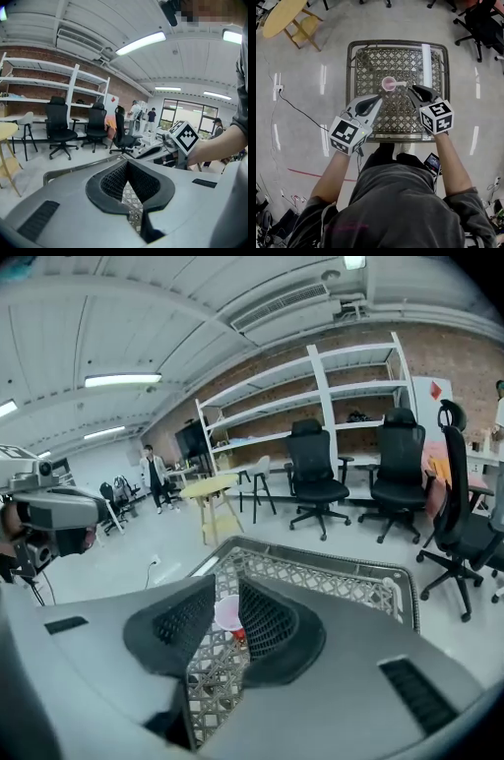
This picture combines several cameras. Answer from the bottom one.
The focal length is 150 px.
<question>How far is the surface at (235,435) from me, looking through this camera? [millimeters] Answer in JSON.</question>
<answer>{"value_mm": 2808}</answer>
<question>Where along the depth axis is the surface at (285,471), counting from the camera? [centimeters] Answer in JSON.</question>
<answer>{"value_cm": 270.6}</answer>
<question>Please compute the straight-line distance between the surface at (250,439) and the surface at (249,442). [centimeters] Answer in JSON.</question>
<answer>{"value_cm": 7.6}</answer>
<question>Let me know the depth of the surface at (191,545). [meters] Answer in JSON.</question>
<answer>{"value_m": 1.730}</answer>
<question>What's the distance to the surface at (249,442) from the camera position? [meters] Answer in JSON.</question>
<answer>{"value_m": 2.135}</answer>
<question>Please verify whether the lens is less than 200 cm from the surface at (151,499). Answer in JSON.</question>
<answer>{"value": false}</answer>
